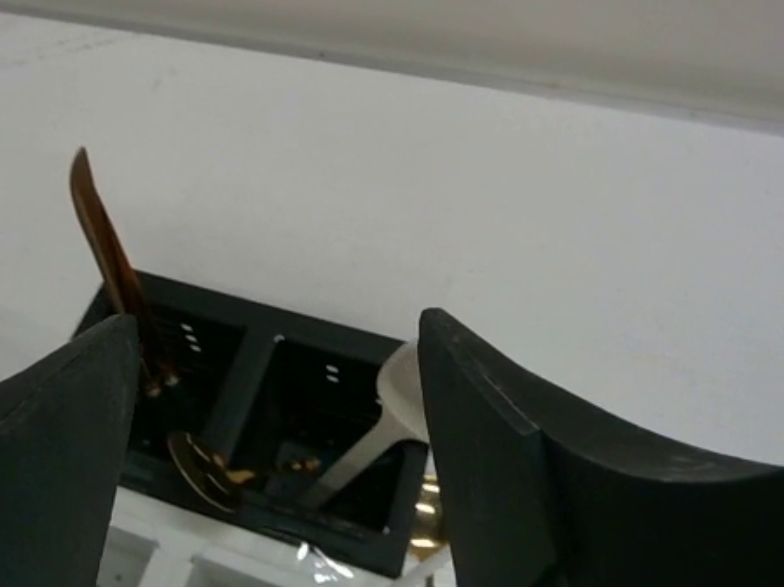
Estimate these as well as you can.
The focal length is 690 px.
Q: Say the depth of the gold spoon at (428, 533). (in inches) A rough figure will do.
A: 16 inches
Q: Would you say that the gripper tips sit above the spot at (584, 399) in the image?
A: yes
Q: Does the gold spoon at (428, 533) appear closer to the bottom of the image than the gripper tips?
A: yes
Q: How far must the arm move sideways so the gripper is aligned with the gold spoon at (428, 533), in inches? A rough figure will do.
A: right 3 inches
